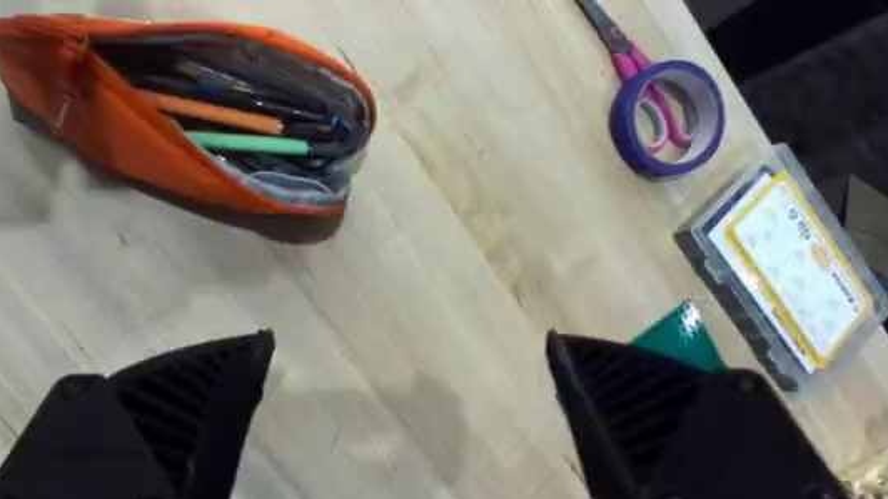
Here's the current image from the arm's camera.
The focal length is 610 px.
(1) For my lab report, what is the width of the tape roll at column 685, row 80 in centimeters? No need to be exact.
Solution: 10 centimetres
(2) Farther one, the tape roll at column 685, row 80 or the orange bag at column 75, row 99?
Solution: the tape roll
